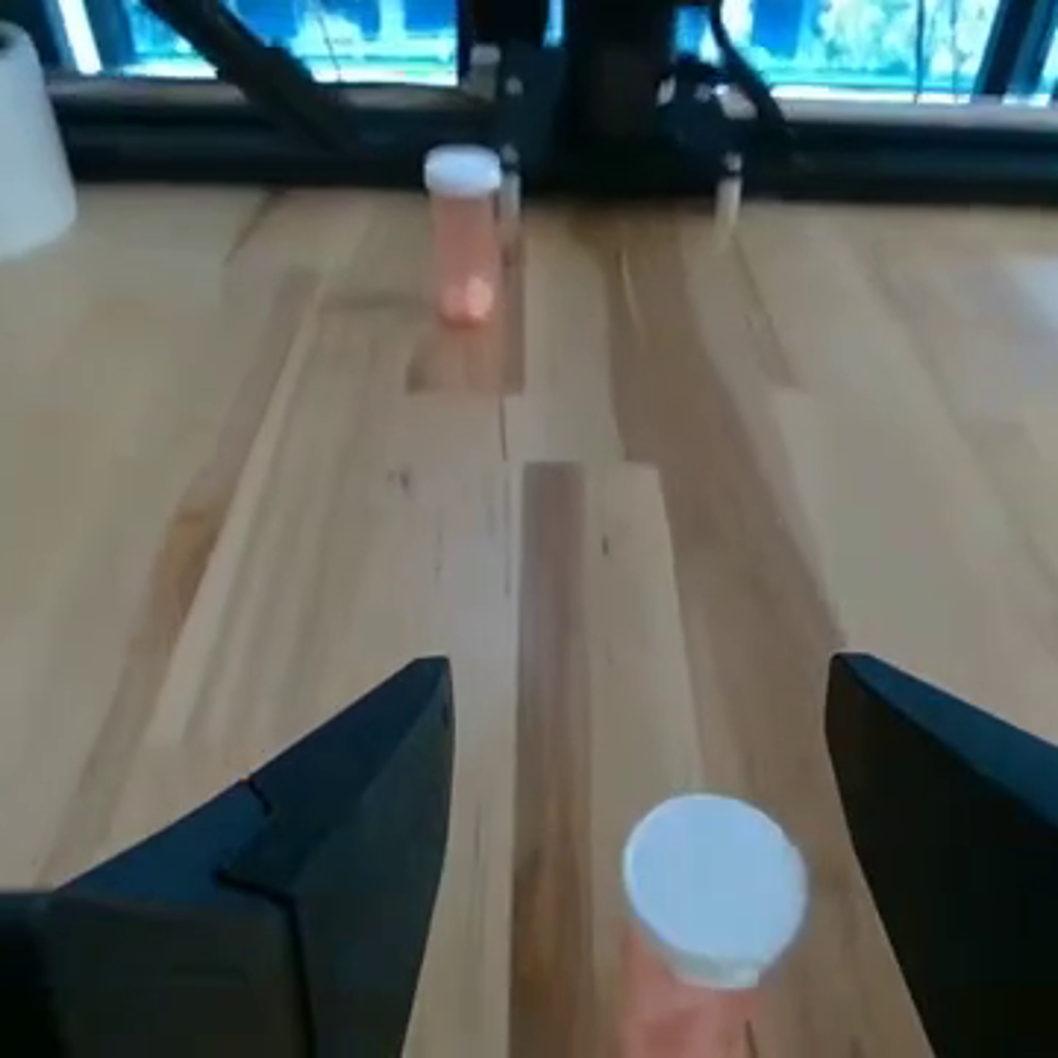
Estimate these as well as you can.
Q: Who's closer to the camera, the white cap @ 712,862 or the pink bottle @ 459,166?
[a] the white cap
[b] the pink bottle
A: a
